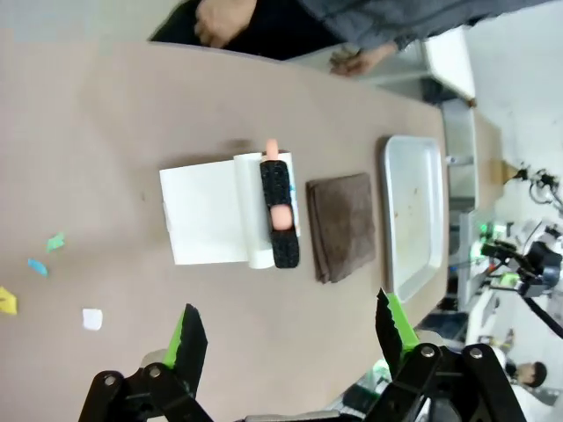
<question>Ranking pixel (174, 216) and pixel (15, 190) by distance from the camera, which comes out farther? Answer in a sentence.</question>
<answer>The farther one is pixel (174, 216).</answer>
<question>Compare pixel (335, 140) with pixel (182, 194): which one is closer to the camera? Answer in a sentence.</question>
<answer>The closer one is pixel (182, 194).</answer>
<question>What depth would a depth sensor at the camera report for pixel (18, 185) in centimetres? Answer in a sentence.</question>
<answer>I'd estimate 21.0 cm.</answer>
